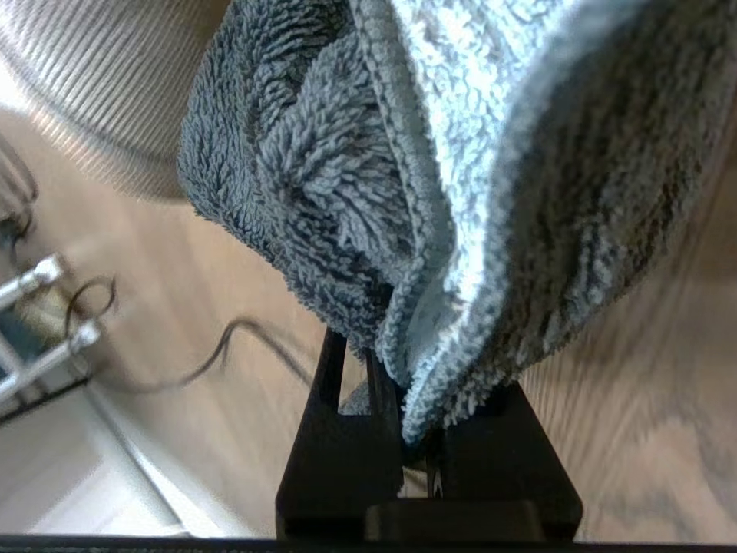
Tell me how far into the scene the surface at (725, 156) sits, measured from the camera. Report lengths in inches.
6.0
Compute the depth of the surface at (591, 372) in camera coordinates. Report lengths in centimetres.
23.4
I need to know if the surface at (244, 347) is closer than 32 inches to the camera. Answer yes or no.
yes
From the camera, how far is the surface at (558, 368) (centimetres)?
24.8
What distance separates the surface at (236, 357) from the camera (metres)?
0.540
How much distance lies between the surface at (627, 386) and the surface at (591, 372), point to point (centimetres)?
1.6
